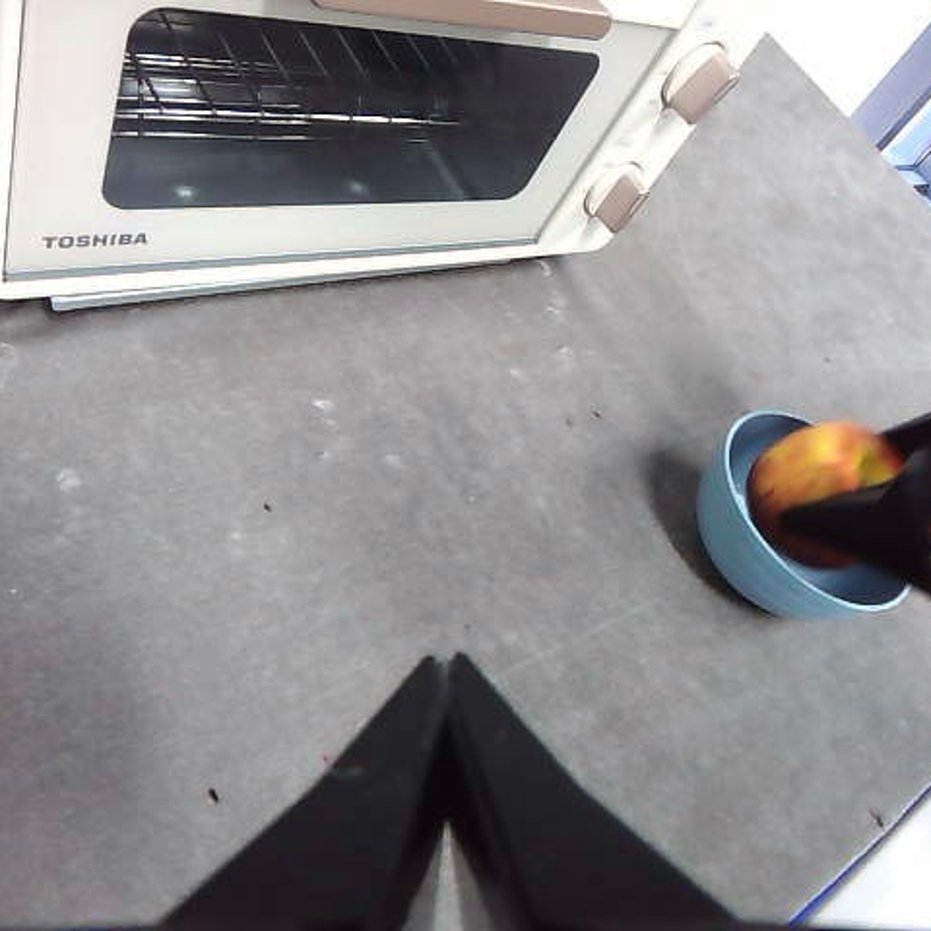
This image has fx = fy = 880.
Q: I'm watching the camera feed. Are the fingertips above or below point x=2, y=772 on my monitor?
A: above
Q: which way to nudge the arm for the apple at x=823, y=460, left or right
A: right
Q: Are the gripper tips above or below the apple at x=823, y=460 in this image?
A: below
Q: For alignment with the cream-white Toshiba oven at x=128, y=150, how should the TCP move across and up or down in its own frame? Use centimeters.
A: left: 11.9, up: 6.6
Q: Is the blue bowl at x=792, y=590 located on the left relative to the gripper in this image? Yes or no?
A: no
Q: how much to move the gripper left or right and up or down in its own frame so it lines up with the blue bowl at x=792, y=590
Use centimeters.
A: right: 16.6, down: 13.5
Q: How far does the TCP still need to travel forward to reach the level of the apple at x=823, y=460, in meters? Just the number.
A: 0.311
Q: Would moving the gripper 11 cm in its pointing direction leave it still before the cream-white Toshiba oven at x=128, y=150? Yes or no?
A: yes
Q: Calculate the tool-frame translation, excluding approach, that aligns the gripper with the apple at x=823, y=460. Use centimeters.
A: right: 18.7, down: 8.1
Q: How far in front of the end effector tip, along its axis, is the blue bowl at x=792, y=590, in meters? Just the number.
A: 0.275
